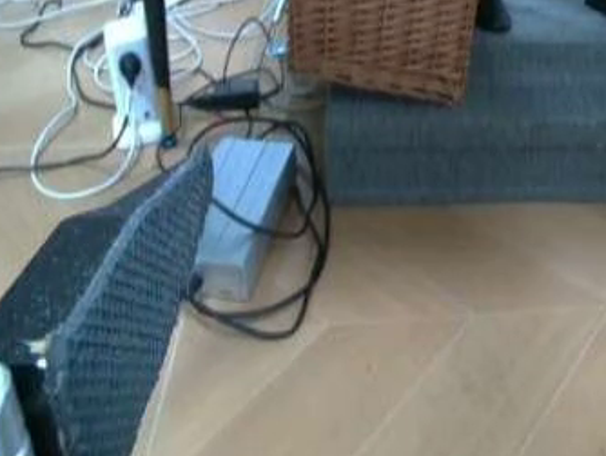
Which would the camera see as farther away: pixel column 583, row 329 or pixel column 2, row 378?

Pixel column 583, row 329.

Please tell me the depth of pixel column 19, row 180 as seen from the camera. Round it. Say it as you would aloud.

One hundred eleven centimetres.

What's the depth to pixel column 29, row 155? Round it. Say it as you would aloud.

One hundred sixteen centimetres.

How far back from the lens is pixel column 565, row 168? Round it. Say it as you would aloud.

Ninety centimetres.

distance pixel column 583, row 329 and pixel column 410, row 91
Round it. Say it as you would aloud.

Thirty-eight centimetres.

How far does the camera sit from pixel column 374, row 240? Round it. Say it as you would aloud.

Ninety-one centimetres.

